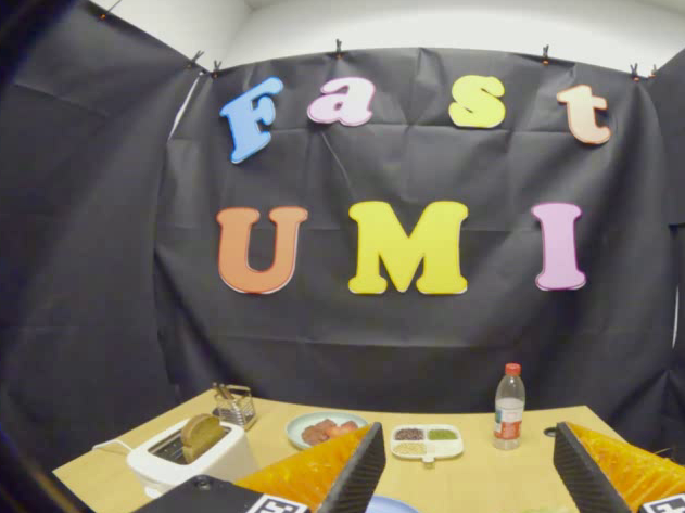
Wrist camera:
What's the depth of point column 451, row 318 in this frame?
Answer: The photo places point column 451, row 318 at a depth of 96.8 cm.
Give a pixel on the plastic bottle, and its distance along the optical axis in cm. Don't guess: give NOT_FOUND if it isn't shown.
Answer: column 509, row 407, 57.6 cm
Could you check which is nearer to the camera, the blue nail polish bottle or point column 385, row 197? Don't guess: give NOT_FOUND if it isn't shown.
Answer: NOT_FOUND
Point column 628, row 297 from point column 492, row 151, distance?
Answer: The straight-line distance between point column 628, row 297 and point column 492, row 151 is 69.2 cm.
